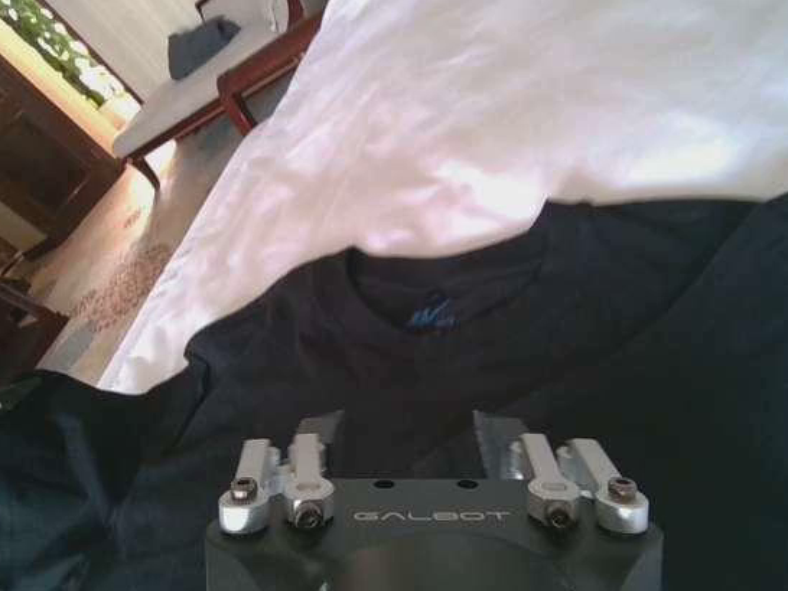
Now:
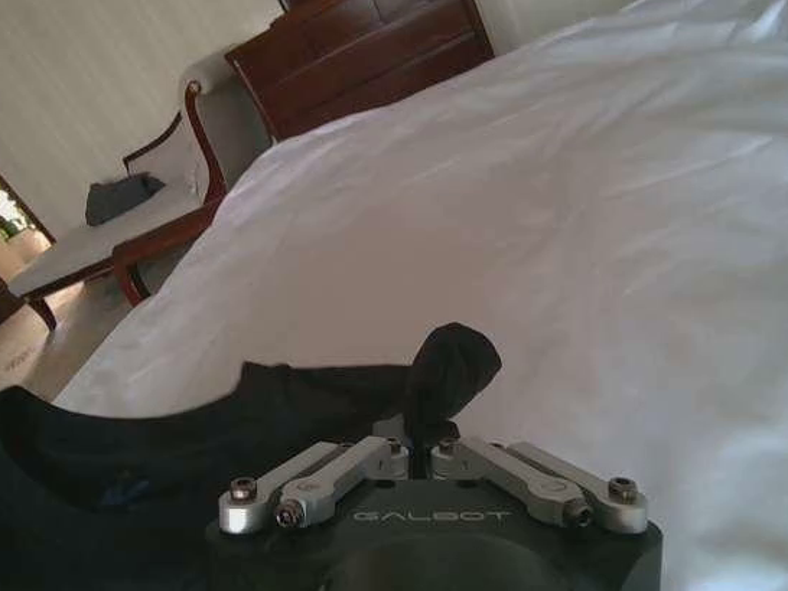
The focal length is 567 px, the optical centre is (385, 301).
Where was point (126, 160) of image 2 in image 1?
[198, 5]
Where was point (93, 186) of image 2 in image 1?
[171, 38]
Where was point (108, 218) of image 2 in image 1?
[192, 69]
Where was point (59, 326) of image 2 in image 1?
[163, 183]
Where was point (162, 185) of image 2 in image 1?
[238, 28]
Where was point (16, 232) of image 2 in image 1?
[103, 101]
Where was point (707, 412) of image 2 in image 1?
out of view
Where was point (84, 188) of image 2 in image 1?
[163, 41]
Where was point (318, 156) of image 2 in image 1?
out of view
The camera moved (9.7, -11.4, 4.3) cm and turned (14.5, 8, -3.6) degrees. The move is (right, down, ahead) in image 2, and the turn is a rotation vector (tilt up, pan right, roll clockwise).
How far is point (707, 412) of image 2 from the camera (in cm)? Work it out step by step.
Same point in image 1: out of view, so can't triangulate
Depth ~ 29.8 cm
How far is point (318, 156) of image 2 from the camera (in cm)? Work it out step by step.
Same point in image 1: out of view, so can't triangulate
Depth ~ 113.4 cm
